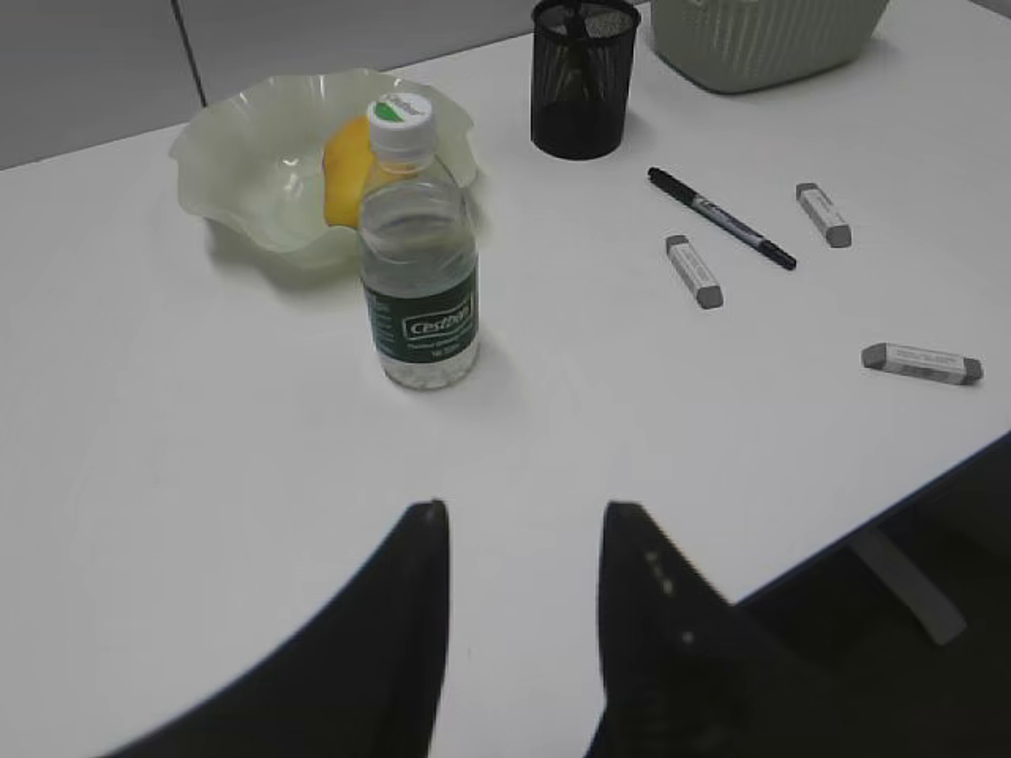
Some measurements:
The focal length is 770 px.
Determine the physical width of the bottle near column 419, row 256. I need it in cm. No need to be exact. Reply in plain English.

Looks like 6 centimeters.

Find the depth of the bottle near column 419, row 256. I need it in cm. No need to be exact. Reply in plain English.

About 39 centimeters.

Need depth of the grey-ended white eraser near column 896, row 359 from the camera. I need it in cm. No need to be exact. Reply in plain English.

46 centimeters, roughly.

